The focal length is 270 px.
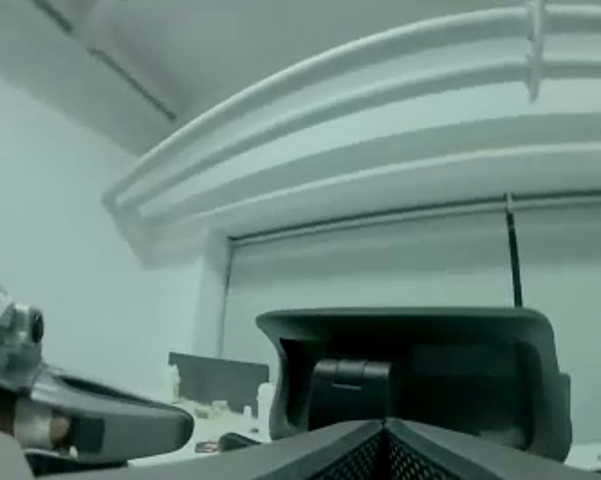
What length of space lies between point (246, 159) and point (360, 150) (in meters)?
0.742

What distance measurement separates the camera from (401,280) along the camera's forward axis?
1189 millimetres

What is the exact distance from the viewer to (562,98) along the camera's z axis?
0.738 m

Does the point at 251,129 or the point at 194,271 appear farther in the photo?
the point at 194,271

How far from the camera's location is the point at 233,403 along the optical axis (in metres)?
1.150

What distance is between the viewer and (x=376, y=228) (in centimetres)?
137.4

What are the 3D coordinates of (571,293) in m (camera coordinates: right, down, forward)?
(1.040, 0.168, 0.708)

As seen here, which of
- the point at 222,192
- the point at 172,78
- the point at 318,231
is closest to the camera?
the point at 318,231

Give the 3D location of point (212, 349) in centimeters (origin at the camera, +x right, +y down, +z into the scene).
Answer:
(-58.9, 66.5, 169.4)

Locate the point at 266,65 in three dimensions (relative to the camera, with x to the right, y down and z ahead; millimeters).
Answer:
(-353, -1464, 2271)

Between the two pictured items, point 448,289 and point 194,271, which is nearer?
point 448,289

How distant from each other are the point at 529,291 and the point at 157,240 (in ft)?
8.496

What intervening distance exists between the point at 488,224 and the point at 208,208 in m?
1.742

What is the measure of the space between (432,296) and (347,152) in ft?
2.583

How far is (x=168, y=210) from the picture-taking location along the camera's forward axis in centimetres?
214.6

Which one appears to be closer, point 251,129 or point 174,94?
point 251,129

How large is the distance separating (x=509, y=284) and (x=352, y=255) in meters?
0.778

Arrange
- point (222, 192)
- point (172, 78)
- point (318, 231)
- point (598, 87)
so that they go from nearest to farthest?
point (598, 87) < point (318, 231) < point (222, 192) < point (172, 78)

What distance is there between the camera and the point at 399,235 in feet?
4.197

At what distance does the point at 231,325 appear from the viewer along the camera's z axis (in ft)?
5.748

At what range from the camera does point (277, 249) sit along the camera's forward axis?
1.733 m

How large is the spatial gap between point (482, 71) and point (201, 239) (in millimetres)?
1801

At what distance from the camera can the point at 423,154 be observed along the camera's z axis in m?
1.157
